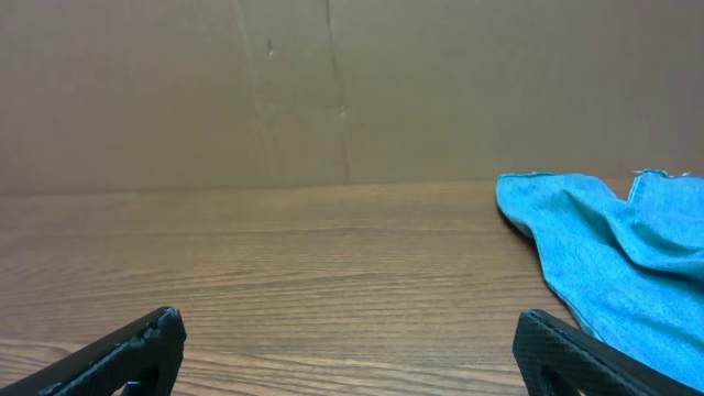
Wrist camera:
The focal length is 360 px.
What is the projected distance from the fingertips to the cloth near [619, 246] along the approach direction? 23.6 cm.
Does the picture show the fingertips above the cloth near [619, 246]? No.
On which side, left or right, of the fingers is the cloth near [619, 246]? Right.
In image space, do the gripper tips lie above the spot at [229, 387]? Yes.
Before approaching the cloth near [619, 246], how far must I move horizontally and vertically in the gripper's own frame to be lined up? 27.3 cm right / 12.4 cm down.
